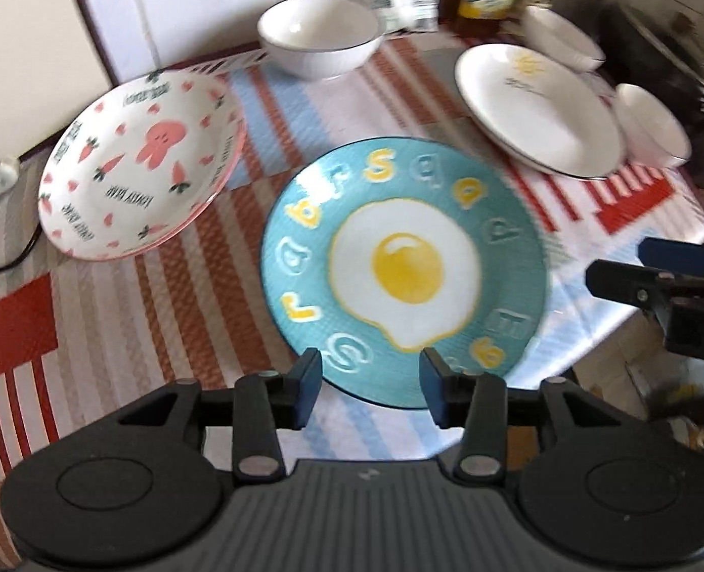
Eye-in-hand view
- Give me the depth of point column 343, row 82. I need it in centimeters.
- That's 33.9 cm.
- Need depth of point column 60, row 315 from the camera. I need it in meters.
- The depth is 0.239 m.
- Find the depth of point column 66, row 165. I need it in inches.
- I'd estimate 10.4 in.
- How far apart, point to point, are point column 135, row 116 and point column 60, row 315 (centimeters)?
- Close to 20.0 cm.
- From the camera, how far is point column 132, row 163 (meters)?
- Point column 132, row 163 sits about 0.283 m away.
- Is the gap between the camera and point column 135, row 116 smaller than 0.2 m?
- No.
